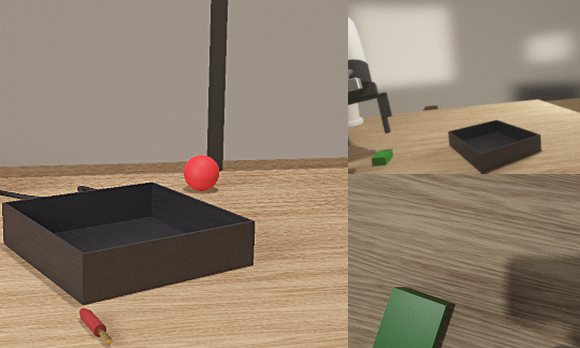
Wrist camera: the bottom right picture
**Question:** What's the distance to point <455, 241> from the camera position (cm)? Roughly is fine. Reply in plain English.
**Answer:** The depth of point <455, 241> is 17 cm.

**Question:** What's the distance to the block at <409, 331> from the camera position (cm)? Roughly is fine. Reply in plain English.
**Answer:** The depth of the block at <409, 331> is 15 cm.

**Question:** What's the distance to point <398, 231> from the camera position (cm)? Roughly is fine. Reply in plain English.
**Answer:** The depth of point <398, 231> is 18 cm.

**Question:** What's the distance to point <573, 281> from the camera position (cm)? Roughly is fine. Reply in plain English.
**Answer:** The depth of point <573, 281> is 16 cm.

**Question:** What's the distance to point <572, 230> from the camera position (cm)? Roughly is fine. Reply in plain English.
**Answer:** The depth of point <572, 230> is 17 cm.

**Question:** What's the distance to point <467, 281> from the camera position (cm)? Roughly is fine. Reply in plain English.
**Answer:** The depth of point <467, 281> is 17 cm.

